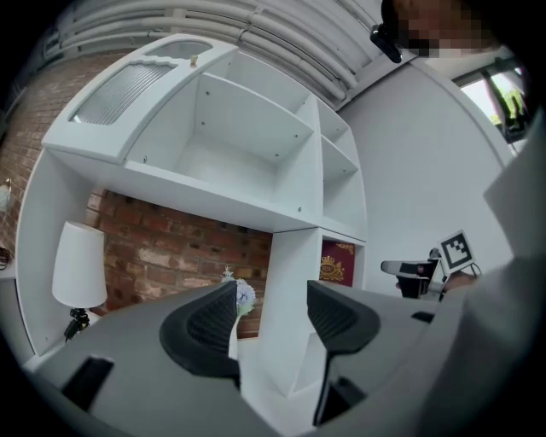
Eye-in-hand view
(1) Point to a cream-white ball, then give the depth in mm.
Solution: I'd need a view that shows the cream-white ball, and this one doesn't.
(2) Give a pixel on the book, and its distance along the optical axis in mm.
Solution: [335, 263], 334 millimeters
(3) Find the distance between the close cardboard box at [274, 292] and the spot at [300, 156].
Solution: I don't see the close cardboard box anywhere in the frame.
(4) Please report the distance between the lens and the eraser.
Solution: This image doesn't seem to have an eraser in it.
